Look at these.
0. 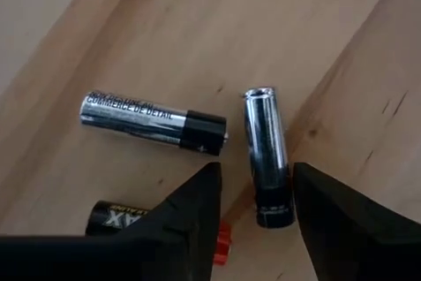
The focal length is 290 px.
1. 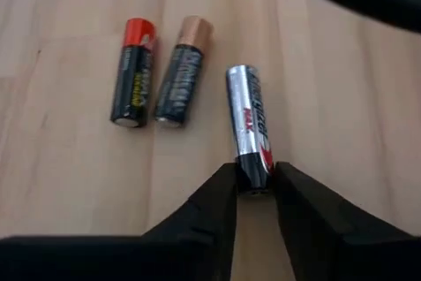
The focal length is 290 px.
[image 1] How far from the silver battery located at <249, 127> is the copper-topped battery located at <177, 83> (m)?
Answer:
0.034
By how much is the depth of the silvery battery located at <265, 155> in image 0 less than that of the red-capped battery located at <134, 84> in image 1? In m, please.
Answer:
0.022
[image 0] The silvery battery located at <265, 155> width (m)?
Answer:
0.013
